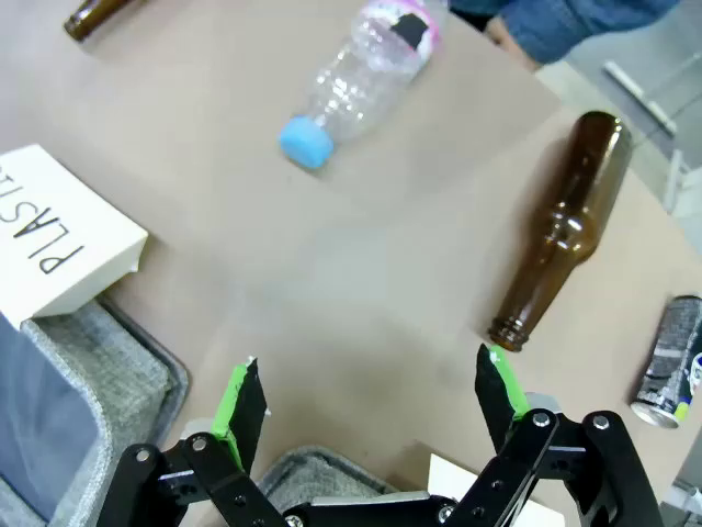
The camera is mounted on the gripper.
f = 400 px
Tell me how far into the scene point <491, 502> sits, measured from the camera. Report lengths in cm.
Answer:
6.9 centimeters from the camera.
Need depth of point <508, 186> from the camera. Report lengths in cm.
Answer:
About 25.2 centimeters.
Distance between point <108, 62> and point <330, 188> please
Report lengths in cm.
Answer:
I get 24.0 centimeters.
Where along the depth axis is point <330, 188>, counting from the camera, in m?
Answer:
Somewhere near 0.251 meters.
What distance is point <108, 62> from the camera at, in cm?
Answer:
Somewhere near 27.2 centimeters.
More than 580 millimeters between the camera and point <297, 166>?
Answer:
no
